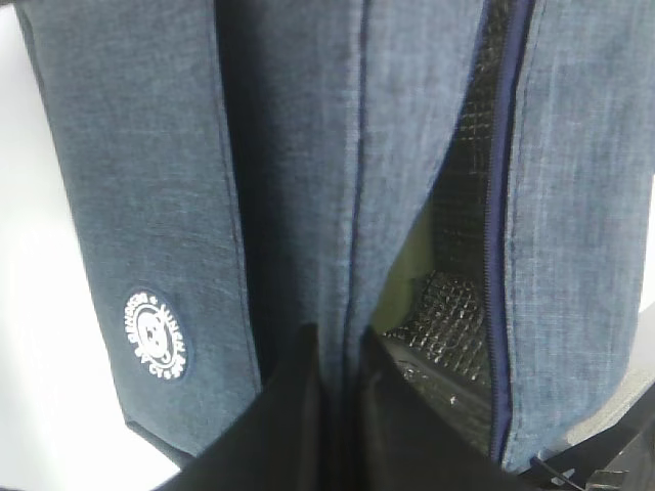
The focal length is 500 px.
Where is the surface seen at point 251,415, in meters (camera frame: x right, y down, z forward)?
(-0.012, 0.030, 0.081)

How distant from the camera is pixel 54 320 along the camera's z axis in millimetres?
221

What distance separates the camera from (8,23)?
19.9 cm

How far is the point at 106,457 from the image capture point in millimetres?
241

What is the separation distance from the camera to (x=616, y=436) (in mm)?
556

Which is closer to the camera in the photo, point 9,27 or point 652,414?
point 9,27

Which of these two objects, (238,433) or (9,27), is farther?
(9,27)

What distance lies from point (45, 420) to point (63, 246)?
0.08 meters

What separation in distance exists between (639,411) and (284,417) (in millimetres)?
634

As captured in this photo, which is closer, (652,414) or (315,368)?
(315,368)

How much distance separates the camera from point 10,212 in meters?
0.21

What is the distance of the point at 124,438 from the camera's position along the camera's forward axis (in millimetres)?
245

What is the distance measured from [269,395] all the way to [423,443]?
0.091 feet

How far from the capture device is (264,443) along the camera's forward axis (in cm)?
7.3

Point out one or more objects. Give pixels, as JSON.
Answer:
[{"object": "white round logo", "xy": [157, 333]}]

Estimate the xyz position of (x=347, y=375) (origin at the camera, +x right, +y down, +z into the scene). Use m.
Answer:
(0.004, 0.028, 0.095)

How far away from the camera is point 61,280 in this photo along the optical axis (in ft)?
0.72

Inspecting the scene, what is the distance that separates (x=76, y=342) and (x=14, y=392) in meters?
0.03
